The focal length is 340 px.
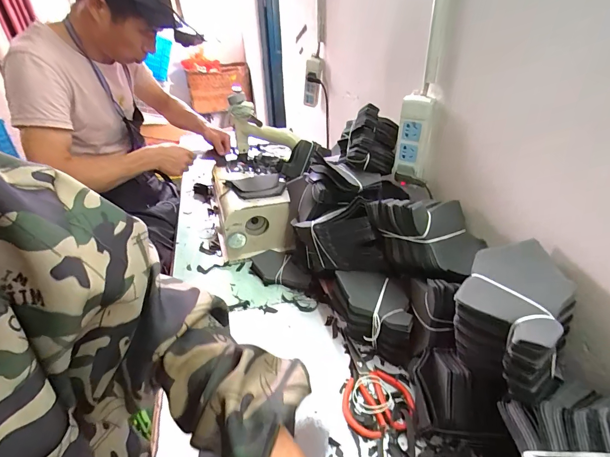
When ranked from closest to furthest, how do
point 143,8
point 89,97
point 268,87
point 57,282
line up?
point 57,282 < point 143,8 < point 89,97 < point 268,87

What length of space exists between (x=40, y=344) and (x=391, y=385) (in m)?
0.49

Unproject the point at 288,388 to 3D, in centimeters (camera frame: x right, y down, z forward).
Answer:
(-1.4, 13.0, 27.3)

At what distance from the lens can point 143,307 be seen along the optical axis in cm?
29.6

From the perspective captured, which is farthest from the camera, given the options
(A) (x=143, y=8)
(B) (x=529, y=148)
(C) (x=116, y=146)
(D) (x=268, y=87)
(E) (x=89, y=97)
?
(D) (x=268, y=87)

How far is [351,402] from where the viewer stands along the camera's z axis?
53.1cm

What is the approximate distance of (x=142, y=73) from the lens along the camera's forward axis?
1023mm

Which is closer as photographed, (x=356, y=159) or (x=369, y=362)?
(x=369, y=362)

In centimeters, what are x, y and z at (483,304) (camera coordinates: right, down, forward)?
(20.1, 8.6, 38.0)

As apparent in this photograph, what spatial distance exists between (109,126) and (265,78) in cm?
198.8

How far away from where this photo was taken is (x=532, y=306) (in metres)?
0.36

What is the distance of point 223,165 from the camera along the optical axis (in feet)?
3.27

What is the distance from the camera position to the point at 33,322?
0.23 m

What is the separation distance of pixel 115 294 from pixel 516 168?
0.65 m

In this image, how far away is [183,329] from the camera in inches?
11.68

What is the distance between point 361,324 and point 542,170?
16.61 inches

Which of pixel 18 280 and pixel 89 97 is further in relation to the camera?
pixel 89 97

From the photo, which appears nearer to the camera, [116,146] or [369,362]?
[369,362]

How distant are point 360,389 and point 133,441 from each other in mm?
329

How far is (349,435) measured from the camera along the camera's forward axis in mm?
484

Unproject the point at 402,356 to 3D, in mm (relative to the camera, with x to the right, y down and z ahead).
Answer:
(165, 217, 569)

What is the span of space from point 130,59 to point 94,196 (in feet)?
2.27

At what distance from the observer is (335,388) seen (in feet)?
1.81
